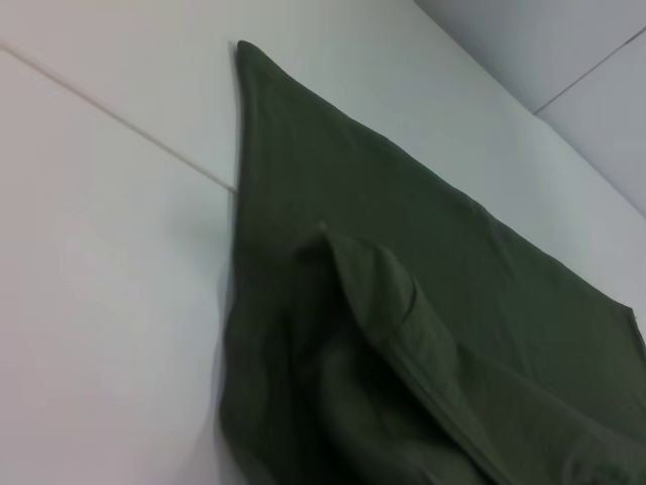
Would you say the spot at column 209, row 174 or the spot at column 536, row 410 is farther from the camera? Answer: the spot at column 536, row 410
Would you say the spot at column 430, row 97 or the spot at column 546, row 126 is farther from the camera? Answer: the spot at column 546, row 126
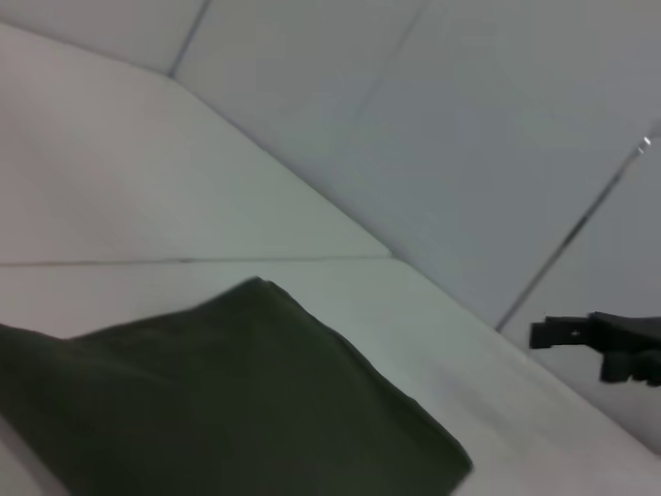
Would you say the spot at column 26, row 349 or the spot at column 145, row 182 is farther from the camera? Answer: the spot at column 145, row 182
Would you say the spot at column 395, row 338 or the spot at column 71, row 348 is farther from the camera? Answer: the spot at column 395, row 338
